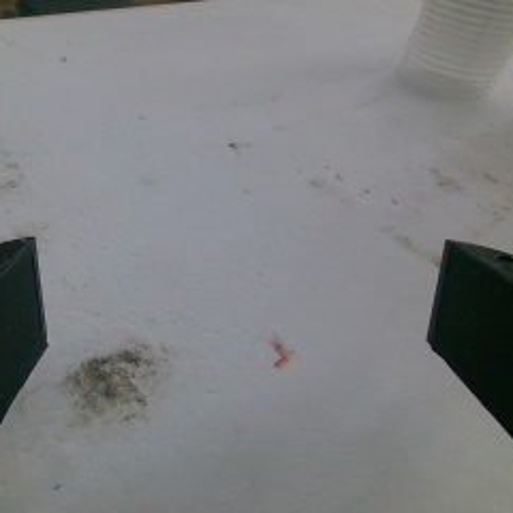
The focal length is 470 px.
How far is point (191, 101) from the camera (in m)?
0.295
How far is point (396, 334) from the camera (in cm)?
16.5
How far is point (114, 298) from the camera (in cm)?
16.4
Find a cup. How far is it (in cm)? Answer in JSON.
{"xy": [467, 37], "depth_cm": 31.2}
